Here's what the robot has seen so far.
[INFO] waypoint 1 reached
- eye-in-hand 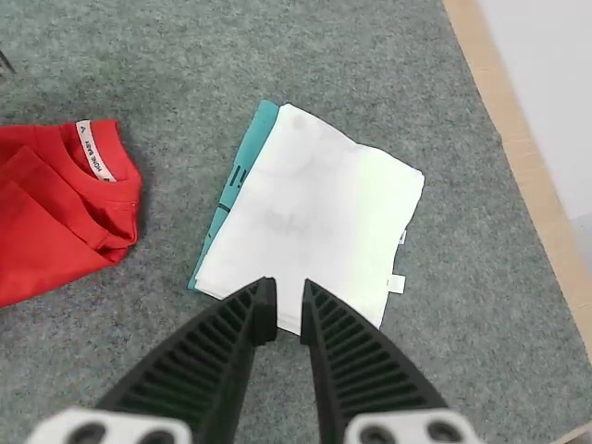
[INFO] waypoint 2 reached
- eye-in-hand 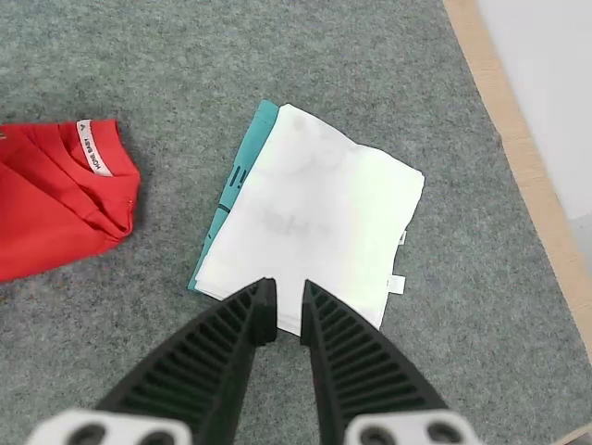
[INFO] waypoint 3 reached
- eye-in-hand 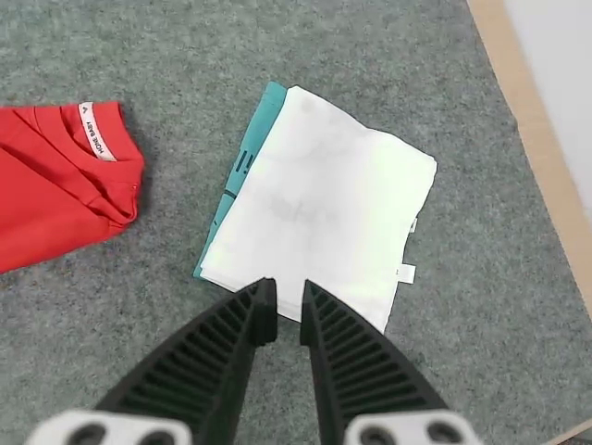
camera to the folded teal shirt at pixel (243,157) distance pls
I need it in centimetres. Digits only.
32.7
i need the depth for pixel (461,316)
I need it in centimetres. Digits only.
37.3
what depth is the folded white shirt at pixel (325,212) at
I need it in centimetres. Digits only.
31.9
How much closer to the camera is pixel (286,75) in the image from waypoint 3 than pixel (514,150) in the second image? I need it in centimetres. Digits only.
8.3
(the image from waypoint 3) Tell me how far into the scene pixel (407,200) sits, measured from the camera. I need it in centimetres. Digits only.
32.8
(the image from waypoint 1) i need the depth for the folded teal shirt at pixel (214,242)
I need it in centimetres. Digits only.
30.7
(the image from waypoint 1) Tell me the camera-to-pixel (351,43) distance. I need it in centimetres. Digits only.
43.9
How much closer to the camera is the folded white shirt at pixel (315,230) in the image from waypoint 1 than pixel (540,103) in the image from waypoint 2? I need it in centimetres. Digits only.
15.0
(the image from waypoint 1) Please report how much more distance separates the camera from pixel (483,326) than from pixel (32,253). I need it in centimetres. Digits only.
11.1
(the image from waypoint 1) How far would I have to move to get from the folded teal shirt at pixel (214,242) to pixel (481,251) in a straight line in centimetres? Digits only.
26.2
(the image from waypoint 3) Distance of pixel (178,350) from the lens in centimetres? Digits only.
9.9
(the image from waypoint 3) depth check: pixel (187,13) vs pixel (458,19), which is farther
pixel (458,19)
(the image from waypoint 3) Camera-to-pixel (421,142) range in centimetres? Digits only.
40.6
